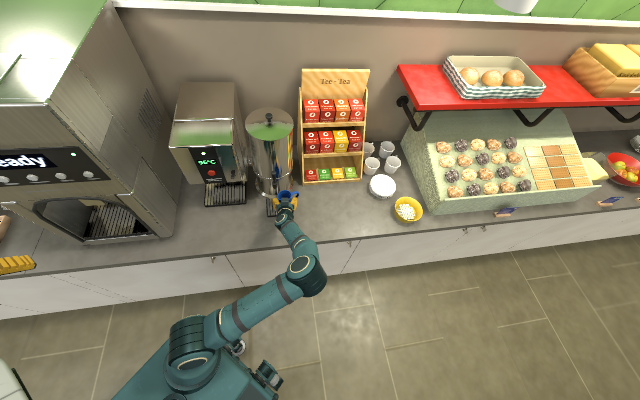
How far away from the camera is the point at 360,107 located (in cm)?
123.1

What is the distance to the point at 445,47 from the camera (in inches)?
45.53

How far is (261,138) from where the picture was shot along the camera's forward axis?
0.974 metres

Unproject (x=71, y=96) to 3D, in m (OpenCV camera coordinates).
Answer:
(-0.601, -0.250, 0.622)

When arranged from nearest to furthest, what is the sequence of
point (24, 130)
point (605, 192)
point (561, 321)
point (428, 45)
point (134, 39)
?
point (24, 130) → point (134, 39) → point (428, 45) → point (605, 192) → point (561, 321)

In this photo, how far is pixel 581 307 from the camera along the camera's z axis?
2.077m

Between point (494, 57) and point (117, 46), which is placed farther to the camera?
point (494, 57)

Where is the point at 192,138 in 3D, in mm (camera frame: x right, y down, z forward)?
(-457, -221, 922)

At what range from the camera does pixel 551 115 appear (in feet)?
4.956

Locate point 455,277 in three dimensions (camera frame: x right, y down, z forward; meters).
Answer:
(1.108, 0.634, 2.103)

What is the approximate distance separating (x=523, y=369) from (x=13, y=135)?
2793 millimetres

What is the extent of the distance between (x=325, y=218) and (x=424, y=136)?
2.226 feet

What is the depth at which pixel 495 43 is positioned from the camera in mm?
1178

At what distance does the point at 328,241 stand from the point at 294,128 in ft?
2.131

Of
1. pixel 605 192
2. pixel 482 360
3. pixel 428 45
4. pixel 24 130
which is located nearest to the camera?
pixel 24 130

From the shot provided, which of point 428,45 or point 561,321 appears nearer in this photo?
point 428,45

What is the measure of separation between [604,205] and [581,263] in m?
1.151

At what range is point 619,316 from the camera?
2.070m

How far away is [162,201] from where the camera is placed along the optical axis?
3.515 feet

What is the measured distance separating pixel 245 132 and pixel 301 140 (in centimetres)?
34.6

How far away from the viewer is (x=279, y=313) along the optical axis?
1830 millimetres

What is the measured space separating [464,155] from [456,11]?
2.080 feet

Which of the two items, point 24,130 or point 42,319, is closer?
point 24,130
